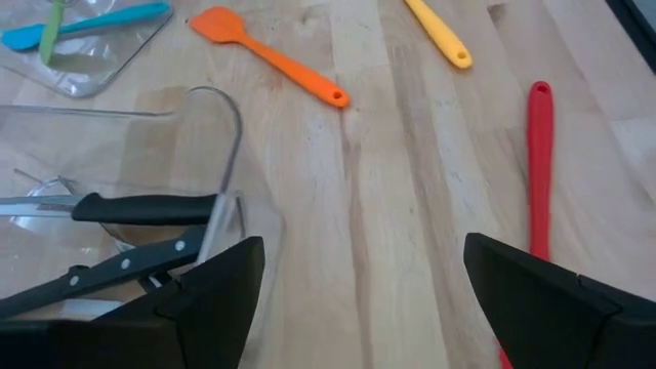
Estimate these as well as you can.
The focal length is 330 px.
1. Fingers closer to the green utensil or the red spatula at (540, 98)?
the red spatula
